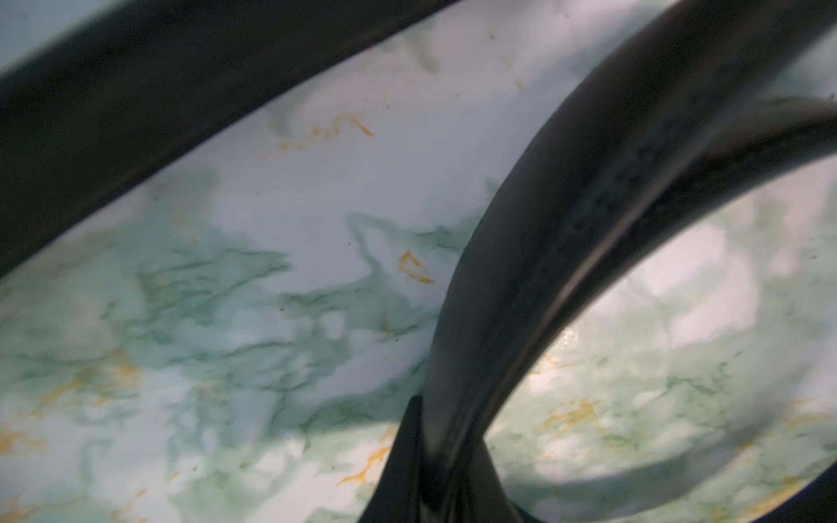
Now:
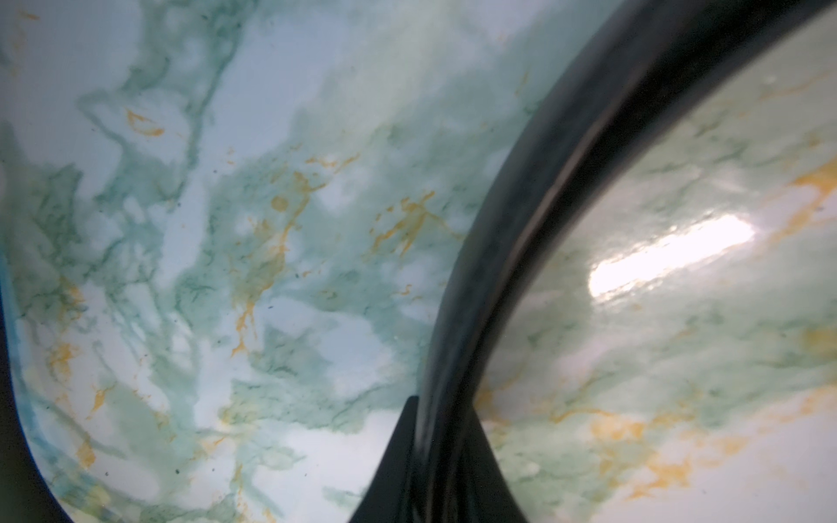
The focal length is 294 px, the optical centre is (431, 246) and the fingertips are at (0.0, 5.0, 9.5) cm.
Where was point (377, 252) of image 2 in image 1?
[545, 426]
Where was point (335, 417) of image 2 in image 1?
out of view
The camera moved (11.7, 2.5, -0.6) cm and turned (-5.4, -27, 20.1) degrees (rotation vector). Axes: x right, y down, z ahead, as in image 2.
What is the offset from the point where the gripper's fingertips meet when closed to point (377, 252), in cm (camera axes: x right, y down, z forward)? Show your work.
Same point in image 1: (545, 426)
Lens distortion: small
With the camera's turn undone = (545, 426) rotated by (5.4, 27, -20.1) degrees = (828, 363)
Shift in x = 828 - 377 = 451 px
Pixels from centre = 828 - 431 = 397 px
Depth = (focal length * move right - pixels from centre * move ahead) / shift = (294 * 11.7 - 397 * (-0.6)) / 451 = (3439.8 - (-238.2)) / 451 = 3678 / 451 = 8.2 cm
Right of the camera = (x - centre x) * depth / focal length = (377 - 431) * 8.2 / 294 = -1.5 cm
Down from the camera = (y - centre y) * depth / focal length = (252 - 246) * 8.2 / 294 = 0.2 cm
Offset = (right, down, depth) - fingertips = (-1.5, 0.2, 8.2) - (0.0, 5.0, 9.5) = (-1.5, -4.8, -1.3) cm
If I closed now, would that point be between the fingertips? no
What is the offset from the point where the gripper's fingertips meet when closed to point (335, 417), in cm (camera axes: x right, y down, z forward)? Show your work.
Same point in image 1: out of view, so can't triangulate
Depth ≈ 10.9 cm
Right of the camera ≈ -3.6 cm
Down from the camera ≈ 6.0 cm
Offset = (right, down, depth) - fingertips = (-3.6, 6.0, 10.9) - (0.0, 5.0, 9.5) = (-3.6, 1.0, 1.4) cm
If I closed now, would that point be between the fingertips? maybe
